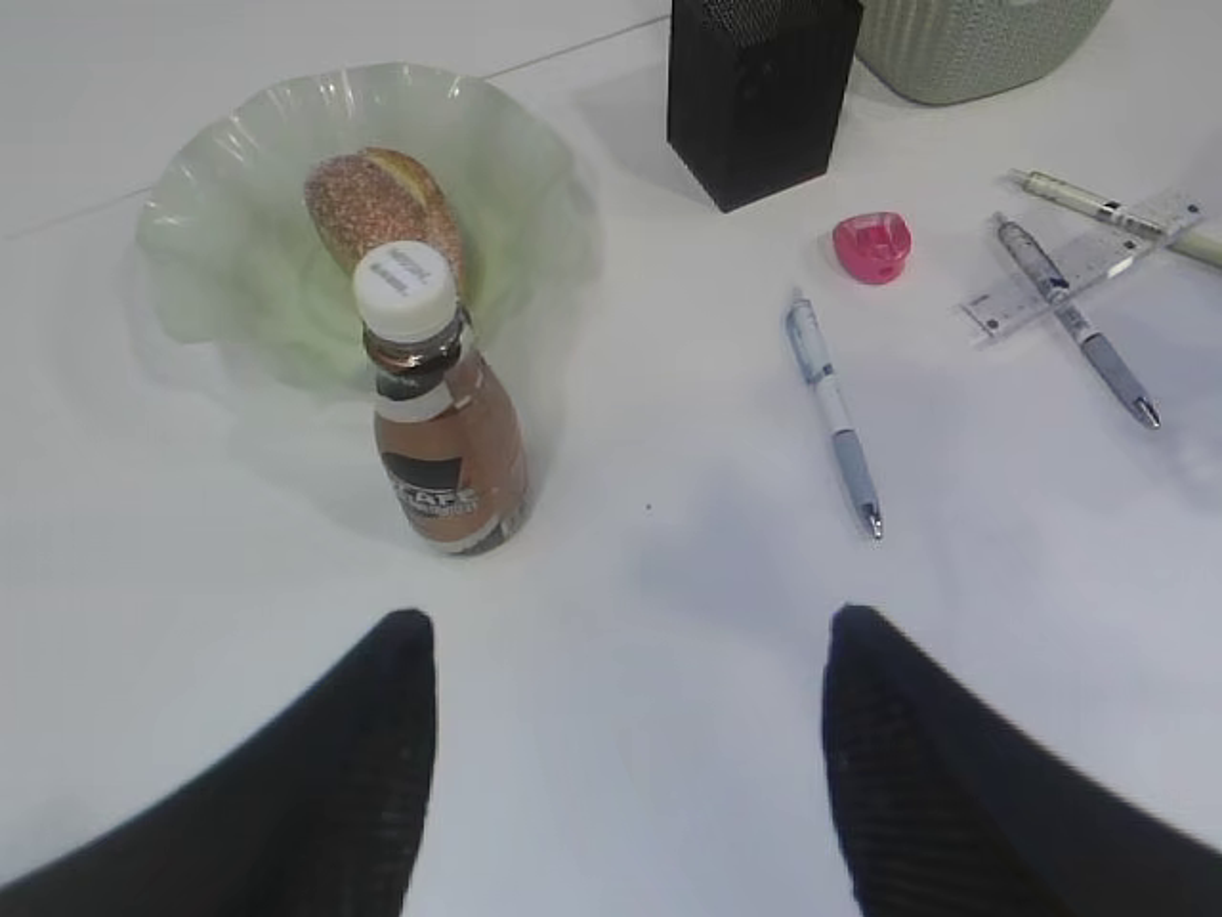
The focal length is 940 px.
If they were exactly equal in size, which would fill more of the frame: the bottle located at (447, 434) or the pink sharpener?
The bottle

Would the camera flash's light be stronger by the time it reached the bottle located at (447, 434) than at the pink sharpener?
Yes

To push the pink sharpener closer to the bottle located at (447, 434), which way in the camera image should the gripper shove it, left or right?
Left

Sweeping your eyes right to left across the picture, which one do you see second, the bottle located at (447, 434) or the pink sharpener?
The bottle

